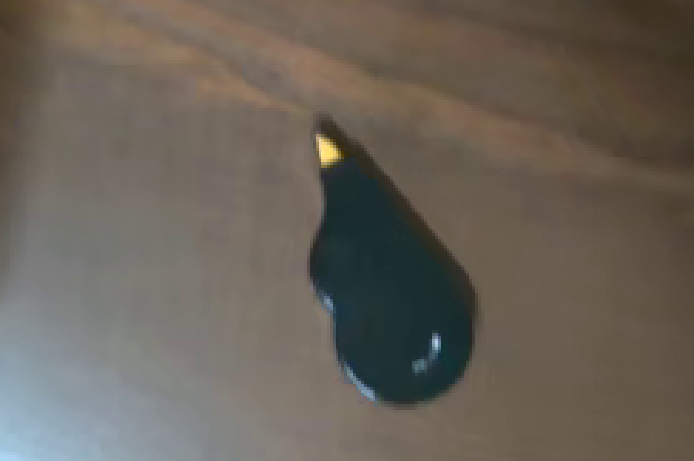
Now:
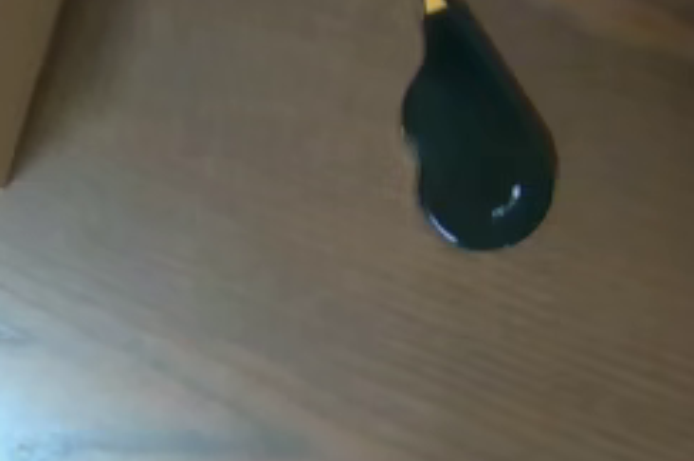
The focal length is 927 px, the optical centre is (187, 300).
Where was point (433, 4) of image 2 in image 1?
[328, 154]
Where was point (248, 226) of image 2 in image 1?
[165, 400]
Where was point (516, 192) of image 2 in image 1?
[435, 342]
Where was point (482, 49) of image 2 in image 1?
[384, 193]
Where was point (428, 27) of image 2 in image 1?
[326, 177]
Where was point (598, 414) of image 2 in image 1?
out of view
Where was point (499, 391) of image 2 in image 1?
out of view
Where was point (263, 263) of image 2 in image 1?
[185, 437]
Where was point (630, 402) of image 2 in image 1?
out of view
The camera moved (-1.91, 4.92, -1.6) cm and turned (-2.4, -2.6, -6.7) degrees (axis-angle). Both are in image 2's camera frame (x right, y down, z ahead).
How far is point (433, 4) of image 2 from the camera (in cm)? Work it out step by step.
In image 1: (328, 154)
Lens distortion: small
Corrected for the turn = (328, 154) rotated by (2.4, 2.6, 6.7) degrees = (391, 133)
Disparity in y = 133 − 4 = 129 px
Pixels from centre = 133 − 300 = -167 px
Depth = (focal length × move down − pixels from centre × move ahead) ÷ disparity = (927 × 4.92 − (-167) × (-1.6)) ÷ 129 = (4560.84 − 267.2) ÷ 129 = 4293.64 ÷ 129 = 33.3 cm
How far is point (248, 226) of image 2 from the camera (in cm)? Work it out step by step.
In image 1: (165, 400)
Lens distortion: small
Corrected for the turn = (165, 400) rotated by (2.4, 2.6, 6.7) degrees = (198, 360)
Disparity in y = 360 − 226 = 134 px
Pixels from centre = 360 − 300 = 60 px
Depth = (focal length × move down − pixels from centre × move ahead) ÷ disparity = (927 × 4.92 − 60 × (-1.6)) ÷ 134 = (4560.84 − (-96)) ÷ 134 = 4656.84 ÷ 134 = 34.8 cm
